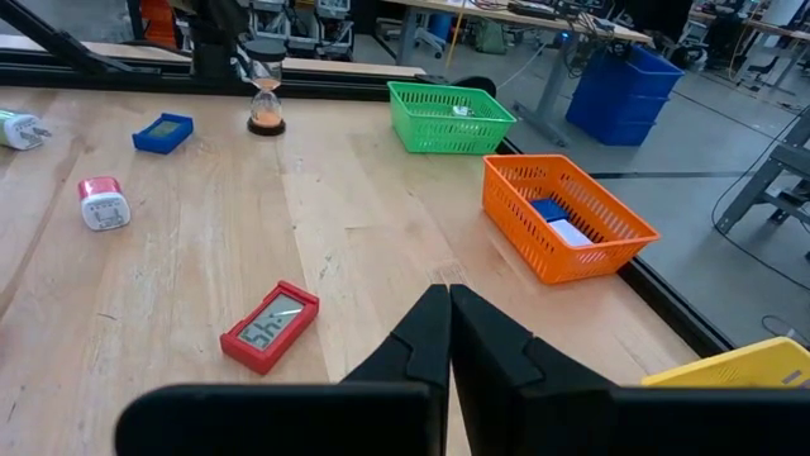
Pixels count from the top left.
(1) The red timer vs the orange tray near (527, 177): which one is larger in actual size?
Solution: the orange tray
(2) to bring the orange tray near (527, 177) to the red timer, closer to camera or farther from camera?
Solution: closer
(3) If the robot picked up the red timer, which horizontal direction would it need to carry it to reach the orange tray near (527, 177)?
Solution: right
